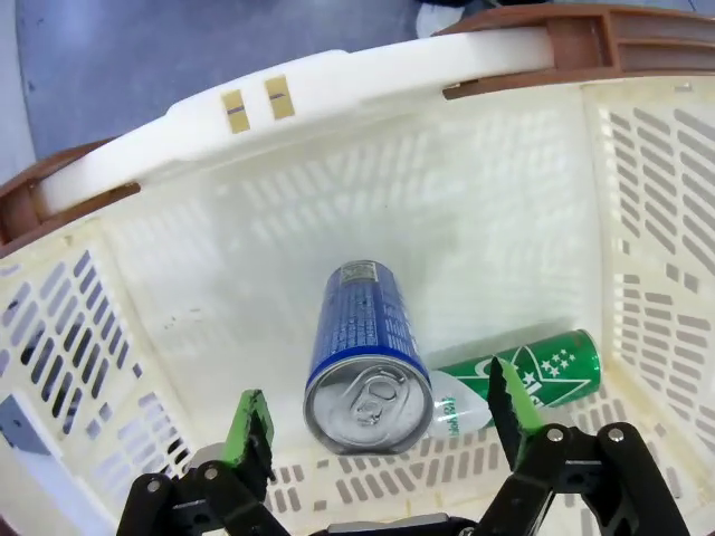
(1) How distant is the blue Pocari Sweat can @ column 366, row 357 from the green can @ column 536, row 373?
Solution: Around 16.3 cm
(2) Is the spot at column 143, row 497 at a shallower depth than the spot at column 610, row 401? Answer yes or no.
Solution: Yes
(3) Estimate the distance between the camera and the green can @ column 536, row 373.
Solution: Around 25.4 cm
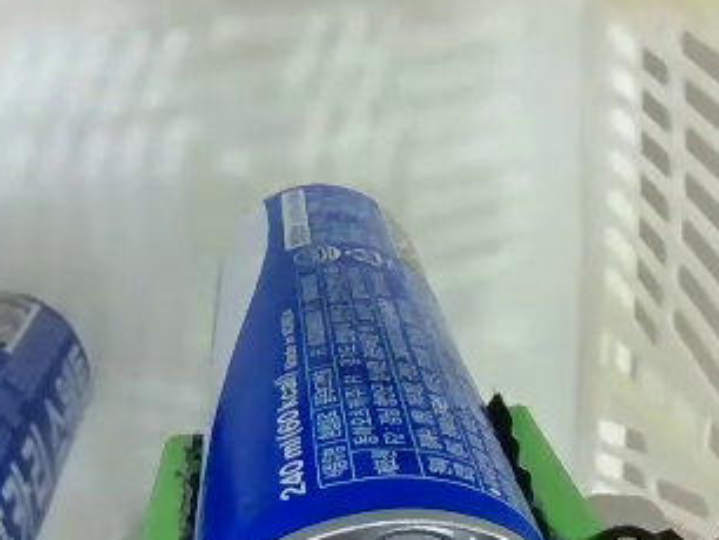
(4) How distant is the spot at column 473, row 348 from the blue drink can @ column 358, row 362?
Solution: Around 14.4 cm
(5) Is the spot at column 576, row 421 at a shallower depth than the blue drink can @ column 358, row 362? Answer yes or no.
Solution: No
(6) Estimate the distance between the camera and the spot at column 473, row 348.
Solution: Around 26.8 cm
